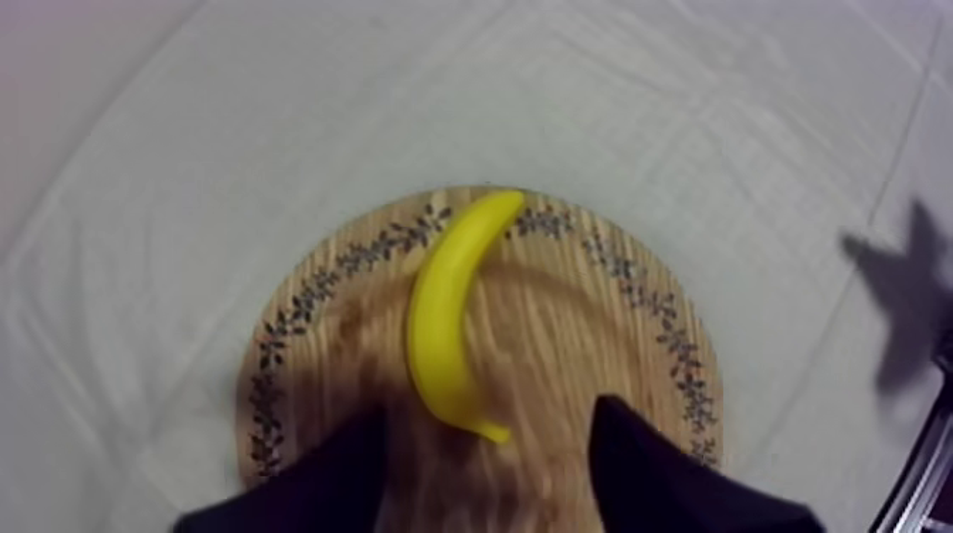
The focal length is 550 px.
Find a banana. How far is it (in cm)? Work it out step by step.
Position in the image: (444, 382)
Endpoints: (454, 426), (469, 206)
Span in the image = sqrt((469 - 454)^2 + (426 - 206)^2) = 221 px
Real span: about 13.5 cm
Distance = focal length * real span / span in the image = 550 * 13.5 / 221 = 33.6 cm
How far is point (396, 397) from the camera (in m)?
0.339
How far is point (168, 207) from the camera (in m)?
0.376
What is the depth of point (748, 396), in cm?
34.0
